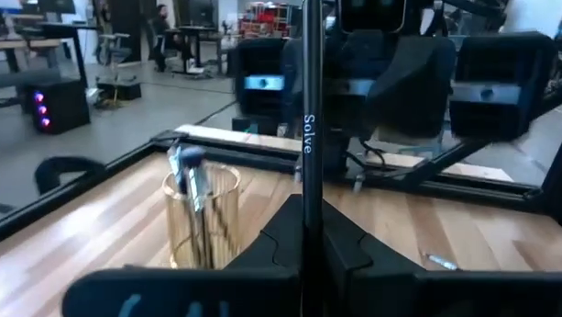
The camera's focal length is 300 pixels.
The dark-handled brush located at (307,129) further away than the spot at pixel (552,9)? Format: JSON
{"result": false}

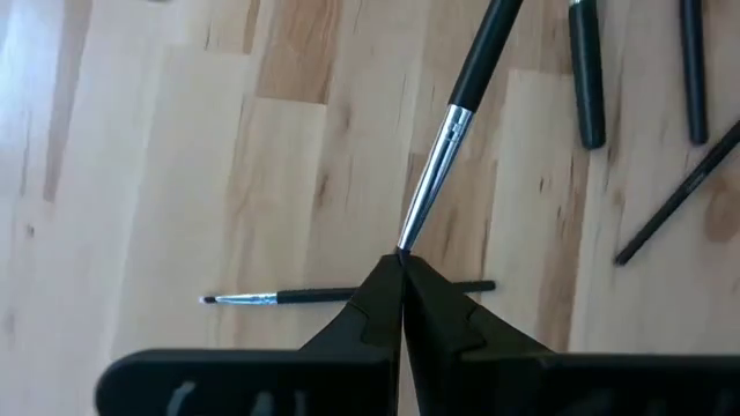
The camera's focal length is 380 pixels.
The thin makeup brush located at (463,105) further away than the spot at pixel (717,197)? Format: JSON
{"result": false}

